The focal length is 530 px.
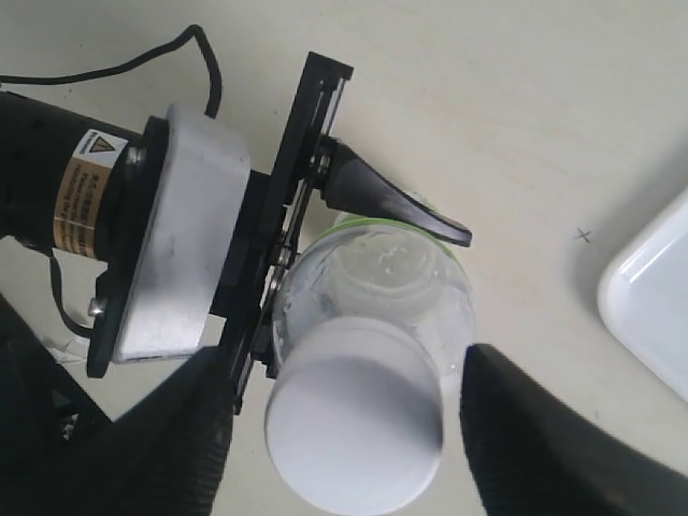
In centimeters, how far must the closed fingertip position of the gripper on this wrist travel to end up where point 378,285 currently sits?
4.0

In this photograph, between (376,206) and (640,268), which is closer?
(376,206)

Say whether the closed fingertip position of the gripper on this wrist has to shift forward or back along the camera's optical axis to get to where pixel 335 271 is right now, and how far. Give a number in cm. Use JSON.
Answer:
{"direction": "forward", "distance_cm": 4.0}

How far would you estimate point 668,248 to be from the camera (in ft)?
0.989

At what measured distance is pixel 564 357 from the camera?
0.318 m

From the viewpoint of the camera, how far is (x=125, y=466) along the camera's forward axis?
72 millimetres

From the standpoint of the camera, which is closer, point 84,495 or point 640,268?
point 84,495

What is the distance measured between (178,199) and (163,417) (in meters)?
0.071

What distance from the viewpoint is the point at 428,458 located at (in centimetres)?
11.2

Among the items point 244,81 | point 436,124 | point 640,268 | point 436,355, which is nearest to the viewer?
point 436,355

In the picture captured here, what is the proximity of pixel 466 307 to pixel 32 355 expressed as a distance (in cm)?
37.4

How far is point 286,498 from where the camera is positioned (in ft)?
1.181

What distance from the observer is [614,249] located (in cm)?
31.1

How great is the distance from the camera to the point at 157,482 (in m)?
0.076

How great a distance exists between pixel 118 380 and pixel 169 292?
286mm

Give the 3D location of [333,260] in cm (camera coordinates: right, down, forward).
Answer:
(-0.3, 0.7, 16.4)

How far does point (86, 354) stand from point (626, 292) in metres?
0.372

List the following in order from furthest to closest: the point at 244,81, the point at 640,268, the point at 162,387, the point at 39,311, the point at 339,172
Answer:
1. the point at 39,311
2. the point at 244,81
3. the point at 640,268
4. the point at 339,172
5. the point at 162,387

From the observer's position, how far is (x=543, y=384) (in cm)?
32.1

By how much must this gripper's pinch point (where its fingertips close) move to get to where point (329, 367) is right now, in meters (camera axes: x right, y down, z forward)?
(-0.004, -0.006, -0.005)

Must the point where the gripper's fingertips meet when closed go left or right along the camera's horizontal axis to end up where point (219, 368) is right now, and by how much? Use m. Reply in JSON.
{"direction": "left", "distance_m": 0.026}

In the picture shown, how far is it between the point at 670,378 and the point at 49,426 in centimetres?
45.2

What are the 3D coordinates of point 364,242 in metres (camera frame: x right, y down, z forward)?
(0.007, 0.002, 0.170)

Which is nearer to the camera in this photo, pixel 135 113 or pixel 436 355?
pixel 436 355

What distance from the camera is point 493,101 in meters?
0.328

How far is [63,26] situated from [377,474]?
0.417 meters

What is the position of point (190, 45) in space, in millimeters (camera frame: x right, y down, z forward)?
(-107, -135, 377)
